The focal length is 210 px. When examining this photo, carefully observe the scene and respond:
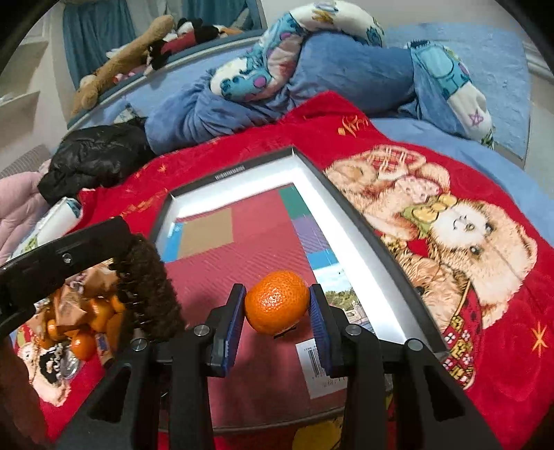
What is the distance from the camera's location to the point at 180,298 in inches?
7.19

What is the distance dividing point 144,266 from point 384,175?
0.27 meters

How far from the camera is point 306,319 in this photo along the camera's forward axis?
0.14m

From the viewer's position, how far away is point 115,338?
0.13 meters

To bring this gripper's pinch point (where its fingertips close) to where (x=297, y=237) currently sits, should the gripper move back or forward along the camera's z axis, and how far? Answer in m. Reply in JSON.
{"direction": "forward", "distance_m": 0.074}

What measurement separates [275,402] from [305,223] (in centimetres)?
16.4

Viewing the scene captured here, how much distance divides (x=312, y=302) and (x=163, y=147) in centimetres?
76.0

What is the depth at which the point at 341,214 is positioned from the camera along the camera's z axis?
19.2 centimetres

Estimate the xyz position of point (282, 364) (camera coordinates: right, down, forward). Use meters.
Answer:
(0.004, 0.084, 0.121)

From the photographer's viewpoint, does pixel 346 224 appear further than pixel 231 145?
No

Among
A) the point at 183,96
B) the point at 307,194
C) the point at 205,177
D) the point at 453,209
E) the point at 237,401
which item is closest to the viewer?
the point at 237,401

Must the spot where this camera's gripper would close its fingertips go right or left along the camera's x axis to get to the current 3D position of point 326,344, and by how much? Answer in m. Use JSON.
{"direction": "right", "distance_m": 0.018}

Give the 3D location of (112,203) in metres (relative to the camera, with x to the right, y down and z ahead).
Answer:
(-0.472, -0.093, 0.477)

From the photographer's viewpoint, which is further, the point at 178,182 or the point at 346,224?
the point at 178,182

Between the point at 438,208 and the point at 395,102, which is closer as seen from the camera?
the point at 438,208

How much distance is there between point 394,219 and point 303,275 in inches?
4.35

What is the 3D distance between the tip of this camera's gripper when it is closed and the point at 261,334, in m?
0.04

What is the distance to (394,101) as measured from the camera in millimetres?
434

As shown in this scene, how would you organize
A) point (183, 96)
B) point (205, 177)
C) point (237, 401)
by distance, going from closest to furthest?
point (237, 401)
point (205, 177)
point (183, 96)

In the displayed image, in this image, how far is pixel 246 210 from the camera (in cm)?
26.1

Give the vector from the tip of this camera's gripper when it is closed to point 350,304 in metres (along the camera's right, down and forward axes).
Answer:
(0.051, 0.012, 0.009)

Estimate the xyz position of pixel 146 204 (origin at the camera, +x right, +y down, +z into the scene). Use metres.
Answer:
(-0.280, -0.066, 0.398)

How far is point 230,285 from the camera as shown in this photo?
0.596 feet

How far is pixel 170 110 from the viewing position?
56.7cm

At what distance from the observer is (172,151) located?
0.65m

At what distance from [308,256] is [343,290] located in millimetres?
46

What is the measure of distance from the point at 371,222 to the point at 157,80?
1310mm
